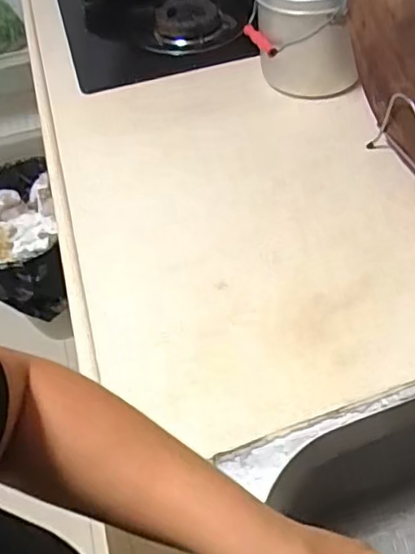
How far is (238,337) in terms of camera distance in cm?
67.6

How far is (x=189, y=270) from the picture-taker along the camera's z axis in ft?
2.46

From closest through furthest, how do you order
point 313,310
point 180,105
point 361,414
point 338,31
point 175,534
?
point 175,534 < point 361,414 < point 313,310 < point 338,31 < point 180,105

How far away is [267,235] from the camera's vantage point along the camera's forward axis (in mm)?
757

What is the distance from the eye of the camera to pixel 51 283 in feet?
3.17

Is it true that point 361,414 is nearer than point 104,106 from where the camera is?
Yes

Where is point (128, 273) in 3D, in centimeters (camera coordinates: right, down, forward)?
(-10.0, -0.6, 76.3)

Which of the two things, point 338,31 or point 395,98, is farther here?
point 338,31

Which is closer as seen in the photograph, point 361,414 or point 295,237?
point 361,414

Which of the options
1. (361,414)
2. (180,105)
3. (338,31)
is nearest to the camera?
(361,414)

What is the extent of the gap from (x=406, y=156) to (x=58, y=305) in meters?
0.62

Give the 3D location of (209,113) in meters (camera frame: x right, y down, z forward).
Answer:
(0.002, -0.281, 0.983)

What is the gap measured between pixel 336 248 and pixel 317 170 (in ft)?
0.56

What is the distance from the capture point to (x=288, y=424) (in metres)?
0.61

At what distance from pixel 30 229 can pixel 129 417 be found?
2.304 feet

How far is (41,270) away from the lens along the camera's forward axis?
955 millimetres

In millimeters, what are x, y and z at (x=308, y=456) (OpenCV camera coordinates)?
(101, 176, 596)

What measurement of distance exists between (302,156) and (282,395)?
1.351ft

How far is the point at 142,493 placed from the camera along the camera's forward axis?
377 mm

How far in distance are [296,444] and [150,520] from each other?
25.1 centimetres

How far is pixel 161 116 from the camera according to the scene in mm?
975

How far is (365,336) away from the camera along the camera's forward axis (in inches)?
25.67

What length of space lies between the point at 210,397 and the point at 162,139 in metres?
0.46
